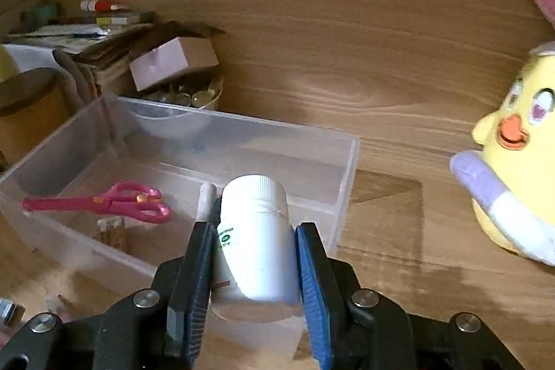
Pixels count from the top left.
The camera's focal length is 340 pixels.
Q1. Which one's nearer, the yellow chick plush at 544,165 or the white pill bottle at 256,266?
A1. The white pill bottle

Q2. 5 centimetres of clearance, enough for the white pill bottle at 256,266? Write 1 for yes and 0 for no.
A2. 1

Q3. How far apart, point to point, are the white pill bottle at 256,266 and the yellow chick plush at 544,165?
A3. About 217 millimetres

